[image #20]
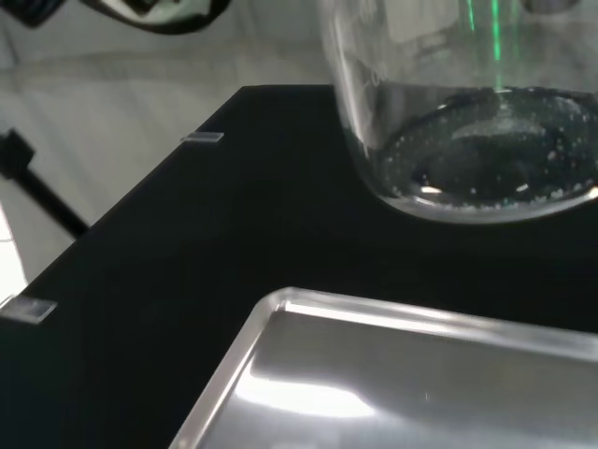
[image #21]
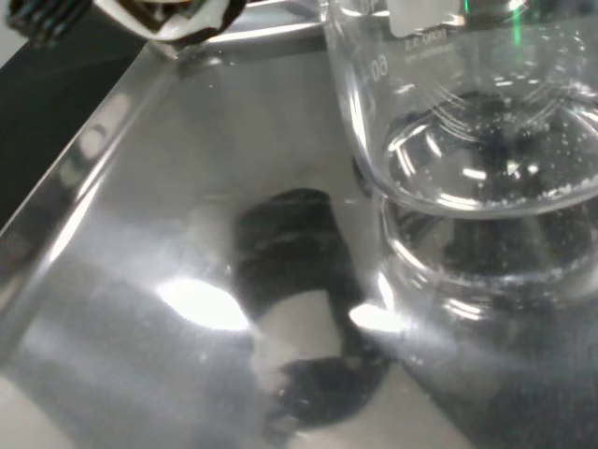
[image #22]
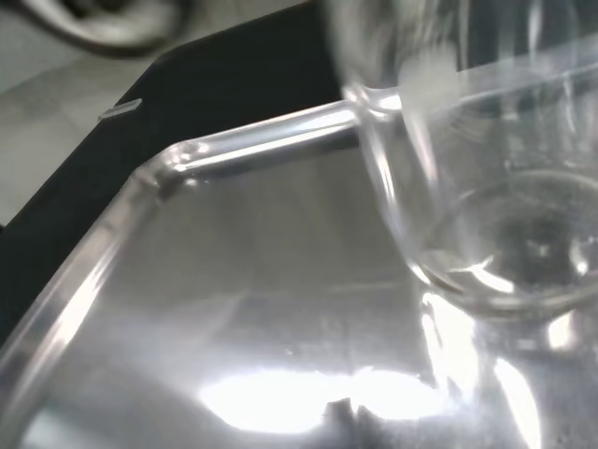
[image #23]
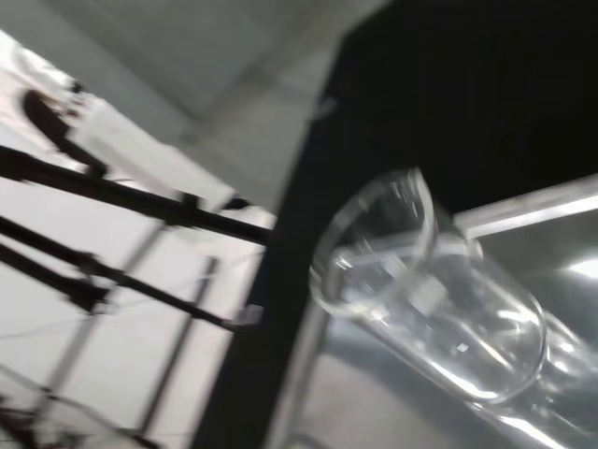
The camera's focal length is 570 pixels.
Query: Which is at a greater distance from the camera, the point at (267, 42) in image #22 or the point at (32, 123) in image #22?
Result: point at (32, 123) in image #22
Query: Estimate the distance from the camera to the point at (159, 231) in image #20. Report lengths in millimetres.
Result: 500
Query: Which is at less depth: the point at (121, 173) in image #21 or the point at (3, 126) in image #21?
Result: point at (121, 173) in image #21
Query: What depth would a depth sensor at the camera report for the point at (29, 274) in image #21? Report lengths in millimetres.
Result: 241
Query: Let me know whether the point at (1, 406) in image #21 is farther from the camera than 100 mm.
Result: Yep.
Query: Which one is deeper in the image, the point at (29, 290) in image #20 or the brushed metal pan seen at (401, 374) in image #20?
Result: point at (29, 290) in image #20
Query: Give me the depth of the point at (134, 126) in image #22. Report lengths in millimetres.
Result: 514
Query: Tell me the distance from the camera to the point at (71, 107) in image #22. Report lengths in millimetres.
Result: 1068
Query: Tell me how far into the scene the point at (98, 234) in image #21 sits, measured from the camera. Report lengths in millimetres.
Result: 246
